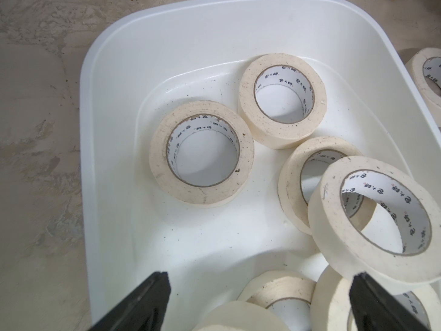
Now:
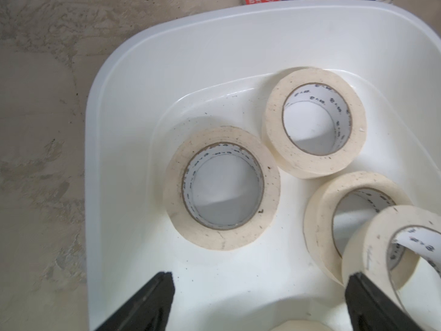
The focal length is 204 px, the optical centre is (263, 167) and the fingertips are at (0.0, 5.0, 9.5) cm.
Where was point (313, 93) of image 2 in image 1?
[282, 75]
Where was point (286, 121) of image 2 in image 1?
[259, 98]
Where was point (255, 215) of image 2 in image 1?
[232, 174]
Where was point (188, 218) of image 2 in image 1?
[172, 178]
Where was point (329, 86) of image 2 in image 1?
[294, 68]
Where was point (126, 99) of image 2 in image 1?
[114, 74]
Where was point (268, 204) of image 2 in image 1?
[244, 165]
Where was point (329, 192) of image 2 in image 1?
[296, 153]
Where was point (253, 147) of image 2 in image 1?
[229, 117]
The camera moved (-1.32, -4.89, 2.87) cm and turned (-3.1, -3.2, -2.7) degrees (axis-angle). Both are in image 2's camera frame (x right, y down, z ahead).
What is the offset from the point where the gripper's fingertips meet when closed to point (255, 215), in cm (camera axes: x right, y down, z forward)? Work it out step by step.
Same point in image 1: (232, 174)
Lens distortion: small
Without the rotation = (232, 174) rotated by (3.1, 3.2, 2.7) degrees = (244, 162)
Disparity in y = 162 - 215 = -53 px
Pixels from centre = 162 - 167 = -5 px
Depth = (focal length * move down - pixels from centre * move ahead) / disparity = (204 * (-4.89) - (-5) * 2.87) / (-53) = (-997.56 - (-14.35)) / (-53) = -983.21 / (-53) = 18.6 cm
Right of the camera ≈ -0.7 cm
Down from the camera ≈ 4.1 cm
From the fingertips = (right, down, depth) - fingertips = (-0.7, 4.1, 18.6) - (0.0, 5.0, 9.5) = (-0.7, -0.9, 9.1) cm
If I closed now, would that point be between the fingertips? no
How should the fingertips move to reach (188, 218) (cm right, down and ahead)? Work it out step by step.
Same point in image 1: (172, 178)
Lens distortion: small
Without the rotation = (172, 178) rotated by (3.1, 3.2, 2.7) degrees = (185, 163)
Disparity in y = 163 - 218 = -55 px
Pixels from centre = 163 - 167 = -4 px
Depth = (focal length * move down - pixels from centre * move ahead) / disparity = (204 * (-4.89) - (-4) * 2.87) / (-55) = (-997.56 - (-11.48)) / (-55) = -986.08 / (-55) = 17.9 cm
Right of the camera ≈ -6.5 cm
Down from the camera ≈ 4.2 cm
From the fingertips = (right, down, depth) - fingertips = (-6.5, 4.2, 17.9) - (0.0, 5.0, 9.5) = (-6.5, -0.8, 8.4) cm
If I closed now, would that point be between the fingertips? no
